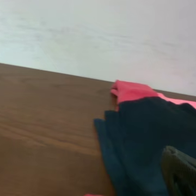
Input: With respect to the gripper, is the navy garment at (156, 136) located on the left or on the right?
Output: right
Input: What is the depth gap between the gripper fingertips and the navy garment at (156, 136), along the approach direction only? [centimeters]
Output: approx. 19.8 centimeters
